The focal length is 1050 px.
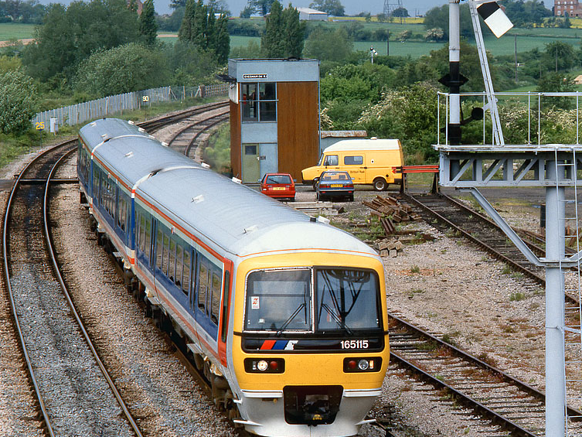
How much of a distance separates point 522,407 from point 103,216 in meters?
15.6

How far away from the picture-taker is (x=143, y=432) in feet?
51.8

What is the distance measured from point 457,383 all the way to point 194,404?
4.87m

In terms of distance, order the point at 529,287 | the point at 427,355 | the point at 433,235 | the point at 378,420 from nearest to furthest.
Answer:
the point at 378,420
the point at 427,355
the point at 529,287
the point at 433,235

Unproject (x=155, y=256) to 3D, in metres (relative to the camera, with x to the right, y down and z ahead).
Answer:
(-2.65, 0.74, 20.73)

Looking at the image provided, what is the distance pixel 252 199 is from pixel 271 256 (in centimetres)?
460

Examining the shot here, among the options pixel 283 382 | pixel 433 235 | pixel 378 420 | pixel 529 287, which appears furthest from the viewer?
pixel 433 235

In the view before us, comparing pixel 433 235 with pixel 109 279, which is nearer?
pixel 109 279

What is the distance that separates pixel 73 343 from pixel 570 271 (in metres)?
14.5

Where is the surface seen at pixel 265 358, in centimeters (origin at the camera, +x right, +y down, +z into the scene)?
(-33, 184, 1378)

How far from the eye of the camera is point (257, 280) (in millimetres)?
13991

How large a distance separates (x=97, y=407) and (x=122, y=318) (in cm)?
643

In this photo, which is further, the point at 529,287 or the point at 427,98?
the point at 427,98

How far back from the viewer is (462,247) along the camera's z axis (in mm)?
32538

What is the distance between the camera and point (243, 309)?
14.0 metres

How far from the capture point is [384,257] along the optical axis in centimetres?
3183

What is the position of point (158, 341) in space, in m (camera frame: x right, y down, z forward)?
(-2.68, 2.48, 21.30)

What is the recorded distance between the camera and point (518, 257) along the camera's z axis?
100 feet

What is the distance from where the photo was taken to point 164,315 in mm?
21140

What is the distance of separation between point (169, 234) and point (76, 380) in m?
3.09

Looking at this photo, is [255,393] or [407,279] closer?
[255,393]

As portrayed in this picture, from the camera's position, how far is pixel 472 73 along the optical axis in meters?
74.6

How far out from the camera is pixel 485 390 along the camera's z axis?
60.1 ft
